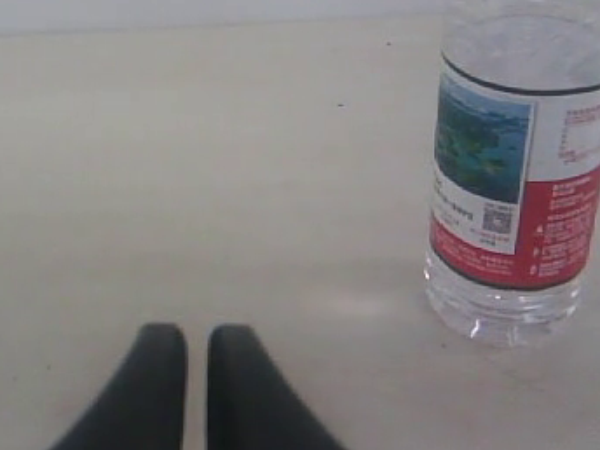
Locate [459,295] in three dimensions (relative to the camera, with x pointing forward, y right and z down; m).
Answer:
(0.383, 0.068, 0.030)

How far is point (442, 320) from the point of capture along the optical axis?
0.401 m

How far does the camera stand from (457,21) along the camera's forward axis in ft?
1.038

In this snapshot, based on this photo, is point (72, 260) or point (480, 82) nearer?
point (480, 82)

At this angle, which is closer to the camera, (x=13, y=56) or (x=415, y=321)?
(x=415, y=321)

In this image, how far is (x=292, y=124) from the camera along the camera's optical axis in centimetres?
55.7

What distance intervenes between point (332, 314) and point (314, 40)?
12.18 inches

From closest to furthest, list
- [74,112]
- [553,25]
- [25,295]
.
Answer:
[553,25], [25,295], [74,112]

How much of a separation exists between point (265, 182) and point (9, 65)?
0.279 metres

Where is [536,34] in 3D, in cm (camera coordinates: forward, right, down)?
(30.1, 8.0, -6.5)

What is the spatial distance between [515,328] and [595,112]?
107 mm

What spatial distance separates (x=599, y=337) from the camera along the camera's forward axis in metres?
0.393

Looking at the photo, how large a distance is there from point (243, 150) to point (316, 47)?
0.151m

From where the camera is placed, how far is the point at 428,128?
54.2 centimetres

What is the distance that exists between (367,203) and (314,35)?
228 millimetres

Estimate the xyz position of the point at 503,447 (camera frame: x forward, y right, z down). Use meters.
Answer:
(0.345, 0.077, 0.085)

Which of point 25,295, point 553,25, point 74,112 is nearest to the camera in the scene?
point 553,25

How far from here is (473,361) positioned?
0.382 metres

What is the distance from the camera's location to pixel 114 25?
27.22 inches

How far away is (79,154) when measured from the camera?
541mm

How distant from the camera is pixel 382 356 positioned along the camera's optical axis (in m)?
0.385

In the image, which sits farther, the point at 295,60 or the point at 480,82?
the point at 295,60

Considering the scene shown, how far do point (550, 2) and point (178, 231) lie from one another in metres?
0.241
